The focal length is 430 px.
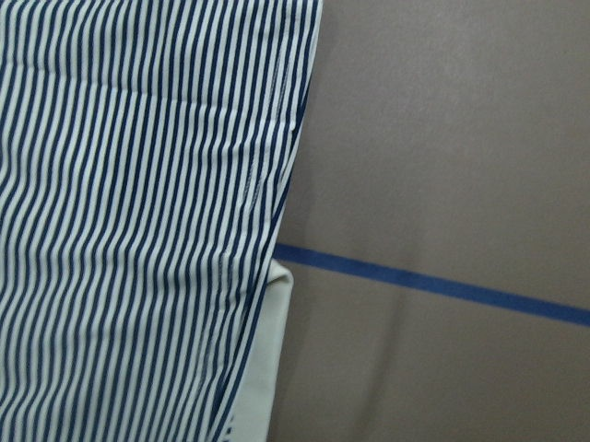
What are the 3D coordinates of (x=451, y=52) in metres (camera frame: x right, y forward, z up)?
(0.096, 0.264, 0.104)

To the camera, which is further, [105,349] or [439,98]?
[439,98]

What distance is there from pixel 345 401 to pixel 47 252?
0.191m

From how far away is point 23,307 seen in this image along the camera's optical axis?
239 millimetres

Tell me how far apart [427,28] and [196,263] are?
0.201m

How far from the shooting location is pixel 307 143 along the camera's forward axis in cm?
25.6

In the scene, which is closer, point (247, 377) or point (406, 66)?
point (247, 377)

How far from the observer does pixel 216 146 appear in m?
0.254

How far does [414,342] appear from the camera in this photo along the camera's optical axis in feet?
0.820

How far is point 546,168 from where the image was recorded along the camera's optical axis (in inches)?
10.26

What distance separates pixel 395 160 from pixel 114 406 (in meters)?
0.215

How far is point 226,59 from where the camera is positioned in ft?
0.843

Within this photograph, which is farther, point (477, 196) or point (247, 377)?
point (477, 196)

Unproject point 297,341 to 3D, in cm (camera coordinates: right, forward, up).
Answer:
(0.1, 24.6, -7.0)

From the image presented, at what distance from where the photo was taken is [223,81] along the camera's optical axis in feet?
0.843

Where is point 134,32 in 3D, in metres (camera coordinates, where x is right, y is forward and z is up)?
(-0.098, 0.257, 0.113)

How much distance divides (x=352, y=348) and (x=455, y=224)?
0.096m

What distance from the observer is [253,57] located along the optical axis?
25.7 centimetres

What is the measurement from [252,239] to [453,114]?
14.4cm

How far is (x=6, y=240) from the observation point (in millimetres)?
244

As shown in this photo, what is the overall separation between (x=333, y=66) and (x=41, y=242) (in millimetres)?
200
